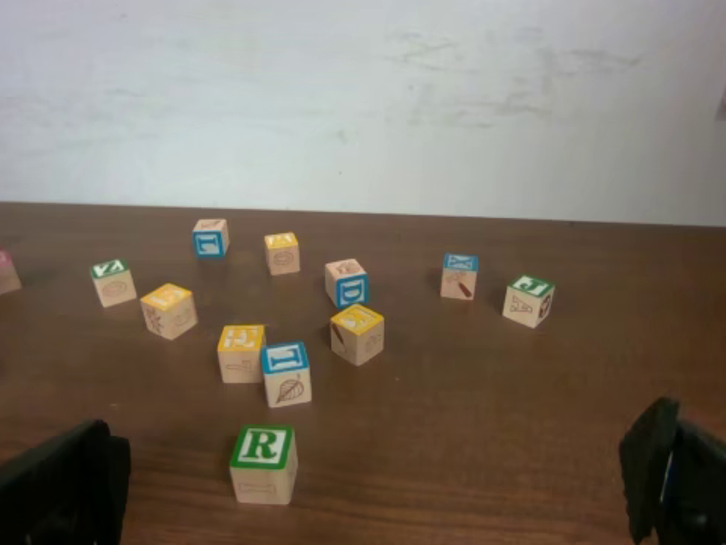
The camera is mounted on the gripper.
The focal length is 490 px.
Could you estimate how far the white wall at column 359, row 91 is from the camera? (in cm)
56 centimeters

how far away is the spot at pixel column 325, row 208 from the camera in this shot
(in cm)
63 centimeters

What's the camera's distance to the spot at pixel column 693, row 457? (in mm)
77 millimeters

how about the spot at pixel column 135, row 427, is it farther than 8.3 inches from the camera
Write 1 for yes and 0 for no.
1

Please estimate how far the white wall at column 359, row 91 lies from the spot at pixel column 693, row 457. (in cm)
54 centimeters

